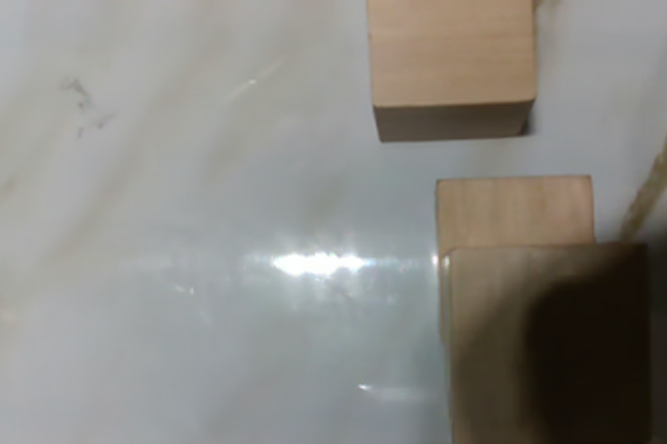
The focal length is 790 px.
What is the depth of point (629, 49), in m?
0.29
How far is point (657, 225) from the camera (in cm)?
28.8
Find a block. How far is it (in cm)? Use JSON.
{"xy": [453, 46], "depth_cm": 24.0}
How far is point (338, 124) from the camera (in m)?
0.29
